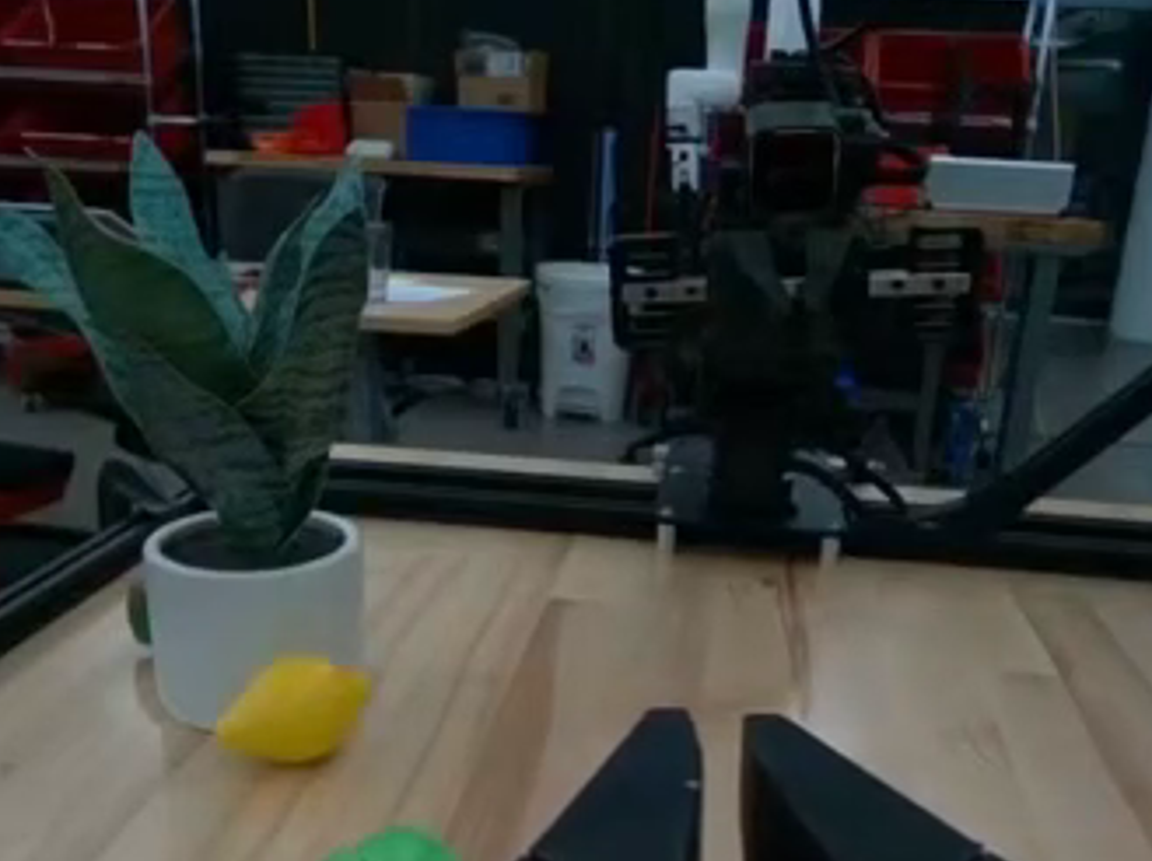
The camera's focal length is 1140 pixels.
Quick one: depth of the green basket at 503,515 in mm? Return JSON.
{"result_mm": null}
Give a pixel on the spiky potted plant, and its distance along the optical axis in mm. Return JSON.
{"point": [229, 358], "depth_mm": 439}
